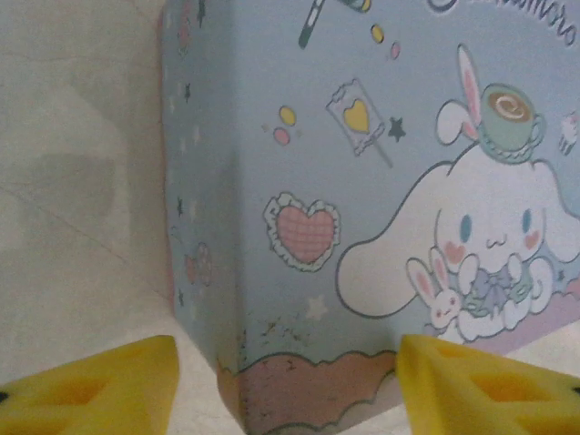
farther from viewpoint point x=319, y=401 vs point x=13, y=328: point x=13, y=328
point x=46, y=330/point x=285, y=79 closer to camera: point x=285, y=79
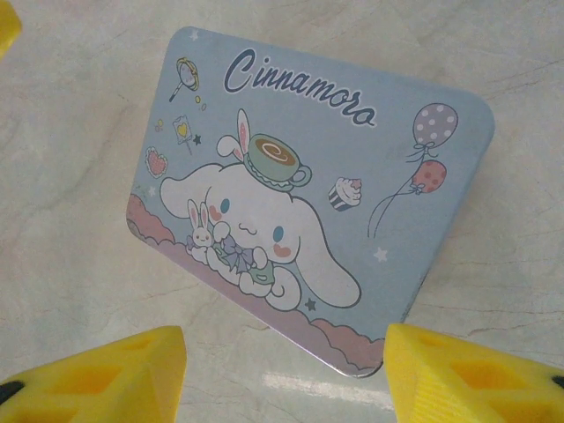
farther from viewpoint point x=496, y=303 vs point x=69, y=370: point x=496, y=303
point x=191, y=293/point x=332, y=194 closer to camera: point x=332, y=194
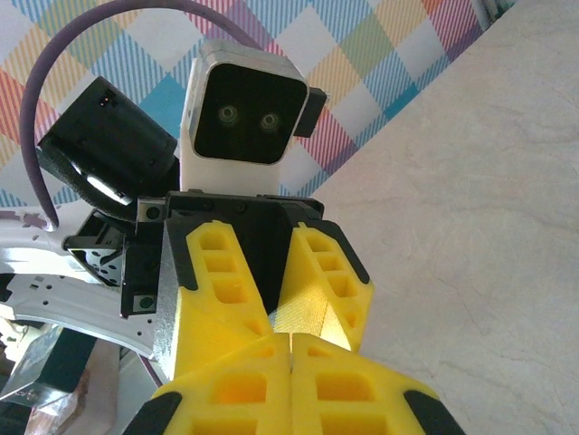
farther from viewpoint point x=191, y=124 vs point x=367, y=360: point x=191, y=124
point x=21, y=396/point x=284, y=256 closer to camera: point x=284, y=256
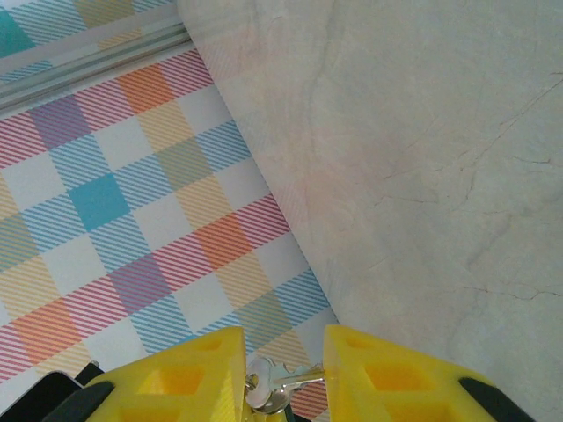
farther from viewpoint point x=504, y=104 vs point x=136, y=161: point x=136, y=161
point x=167, y=120/point x=488, y=160 closer to camera: point x=488, y=160
